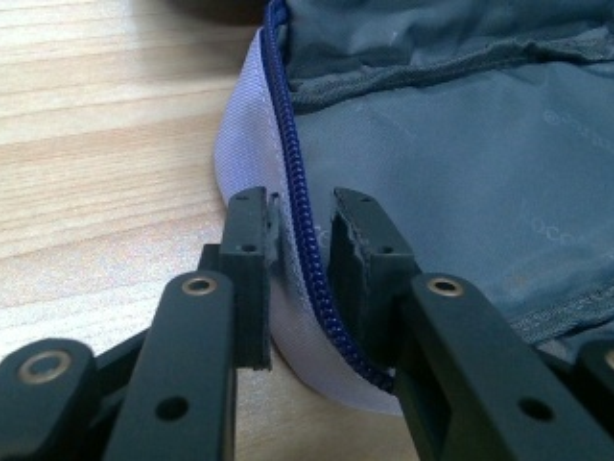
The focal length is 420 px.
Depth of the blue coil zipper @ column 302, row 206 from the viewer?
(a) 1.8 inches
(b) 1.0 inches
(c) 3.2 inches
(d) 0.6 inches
c
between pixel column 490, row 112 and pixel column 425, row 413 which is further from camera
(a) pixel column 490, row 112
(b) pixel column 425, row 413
a
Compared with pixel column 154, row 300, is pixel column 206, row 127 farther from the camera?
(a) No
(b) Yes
b
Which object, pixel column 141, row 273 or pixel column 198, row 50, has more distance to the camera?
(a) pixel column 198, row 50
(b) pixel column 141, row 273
a
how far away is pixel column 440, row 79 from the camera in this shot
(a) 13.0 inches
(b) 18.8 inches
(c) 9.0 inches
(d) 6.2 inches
d
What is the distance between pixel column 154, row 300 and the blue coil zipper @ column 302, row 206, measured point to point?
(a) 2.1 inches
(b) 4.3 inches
a
